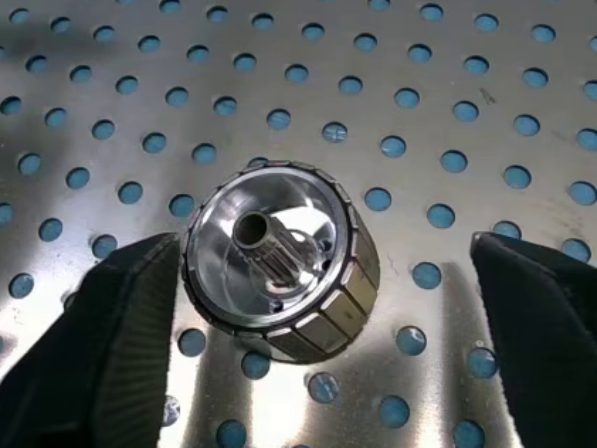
What's the camera's distance to the spot at (x=341, y=437)?
Options: 23.2 cm | 12.4 cm

12.4 cm

What's the camera's distance to the spot at (x=121, y=185)?
Options: 55.4 cm | 7.9 cm | 28.9 cm | 15.1 cm

15.1 cm

What's the camera's distance to the spot at (x=521, y=105)?
Options: 31.2 cm | 22.1 cm | 44.0 cm | 15.7 cm

15.7 cm

What's the camera's distance to the spot at (x=350, y=393)?
Options: 12.7 cm | 8.9 cm

12.7 cm

